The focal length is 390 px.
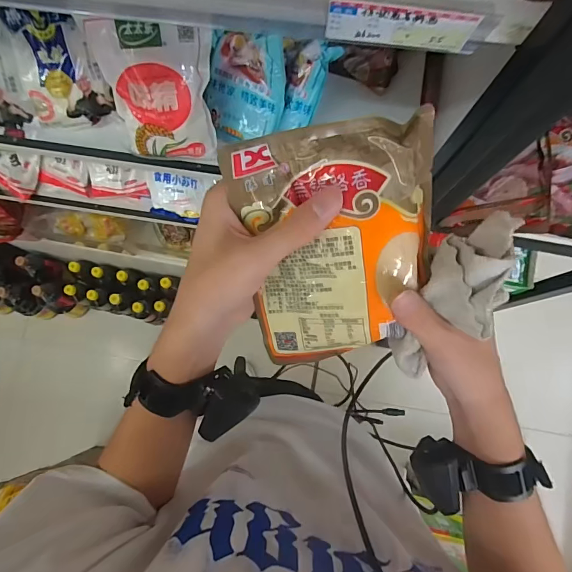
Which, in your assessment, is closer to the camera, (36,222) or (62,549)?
(62,549)

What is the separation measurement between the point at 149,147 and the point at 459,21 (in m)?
0.407

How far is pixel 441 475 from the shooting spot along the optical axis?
1.089 ft

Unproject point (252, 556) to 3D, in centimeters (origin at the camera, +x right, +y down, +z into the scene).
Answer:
(-2.4, 18.7, 26.3)

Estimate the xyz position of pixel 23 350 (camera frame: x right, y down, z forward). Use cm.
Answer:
(-99.9, 24.5, 143.3)

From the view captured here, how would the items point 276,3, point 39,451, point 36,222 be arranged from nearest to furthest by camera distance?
point 276,3 < point 36,222 < point 39,451

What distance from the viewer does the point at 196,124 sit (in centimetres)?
52.9

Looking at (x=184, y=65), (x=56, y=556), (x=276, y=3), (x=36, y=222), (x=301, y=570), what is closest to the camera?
(x=56, y=556)

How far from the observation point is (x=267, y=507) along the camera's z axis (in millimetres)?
324

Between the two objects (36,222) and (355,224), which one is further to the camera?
(36,222)

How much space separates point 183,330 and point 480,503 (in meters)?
0.298

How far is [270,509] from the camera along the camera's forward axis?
1.067ft

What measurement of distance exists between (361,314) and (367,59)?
0.491m

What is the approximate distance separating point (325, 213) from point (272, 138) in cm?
5.7

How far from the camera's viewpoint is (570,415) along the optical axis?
1754 millimetres

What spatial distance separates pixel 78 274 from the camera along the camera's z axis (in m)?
1.361

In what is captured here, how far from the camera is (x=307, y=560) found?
27.8 centimetres

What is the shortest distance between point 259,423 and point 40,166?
0.715 metres

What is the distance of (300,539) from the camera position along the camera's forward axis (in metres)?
0.305

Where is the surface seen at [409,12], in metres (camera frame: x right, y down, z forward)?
(0.086, -0.191, 0.292)

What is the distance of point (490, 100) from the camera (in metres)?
0.344

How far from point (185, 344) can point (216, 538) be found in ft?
0.453

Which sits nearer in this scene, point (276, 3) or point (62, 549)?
point (62, 549)
